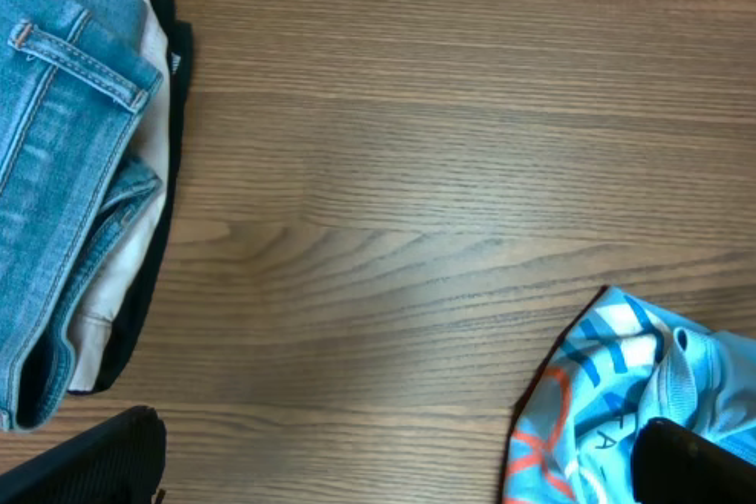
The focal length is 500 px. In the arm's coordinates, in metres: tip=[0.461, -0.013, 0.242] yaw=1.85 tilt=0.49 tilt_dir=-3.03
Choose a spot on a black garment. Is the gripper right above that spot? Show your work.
Black garment: at (130, 319)
Spot straight below the gripper: (368, 317)
Offset right in the image ≈ -0.150 m
Offset up in the image ≈ -0.001 m
Image right, in the arm's axes = (cos(yaw), sin(yaw)) = (cos(1.85), sin(1.85)) = (-0.276, 0.961)
Image up, in the arm's axes = (-sin(yaw), cos(yaw)) = (-0.961, -0.276)
Move = offset right × image right + offset up × image up = -0.150 × (-0.276, 0.961) + (-0.001) × (-0.961, -0.276) = (0.042, -0.144) m
Goal = tip + move = (0.461, -0.013) + (0.042, -0.144) = (0.503, -0.157) m
Length of the move = √(0.042² + (-0.144)²) = 0.150 m
Lined up (within 0.02 m)? 0.150 ≥ 0.02, so no
